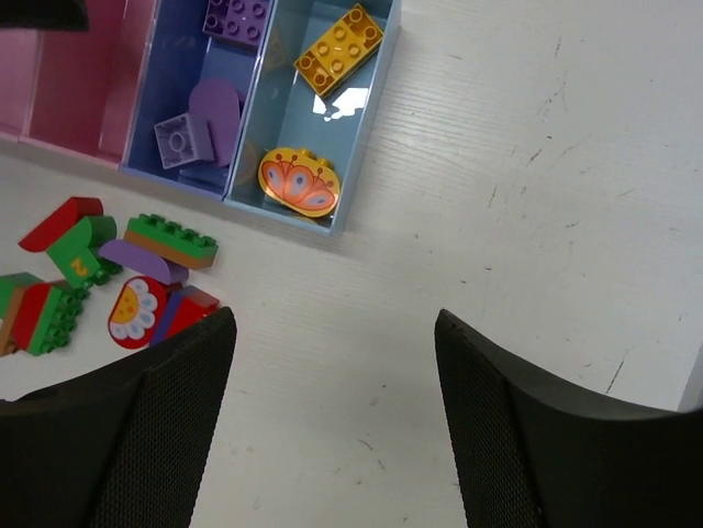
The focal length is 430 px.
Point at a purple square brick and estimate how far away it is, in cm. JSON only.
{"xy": [183, 140], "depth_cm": 30.0}
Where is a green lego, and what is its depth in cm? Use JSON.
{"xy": [152, 226], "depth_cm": 33.9}
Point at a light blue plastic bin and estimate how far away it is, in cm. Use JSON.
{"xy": [283, 114], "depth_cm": 33.8}
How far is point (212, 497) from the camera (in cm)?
39.1
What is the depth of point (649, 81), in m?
0.316
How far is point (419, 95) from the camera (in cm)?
33.3
